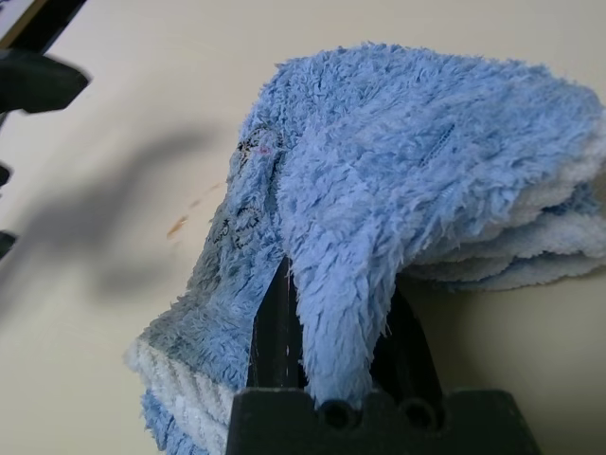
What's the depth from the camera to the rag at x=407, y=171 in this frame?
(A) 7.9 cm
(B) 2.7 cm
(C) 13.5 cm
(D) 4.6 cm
A
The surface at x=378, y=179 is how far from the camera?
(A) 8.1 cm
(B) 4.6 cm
A
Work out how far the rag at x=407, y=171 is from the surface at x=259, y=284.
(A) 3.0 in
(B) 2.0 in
B
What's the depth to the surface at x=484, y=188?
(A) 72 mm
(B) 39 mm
A
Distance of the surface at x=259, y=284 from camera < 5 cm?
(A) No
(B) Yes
A
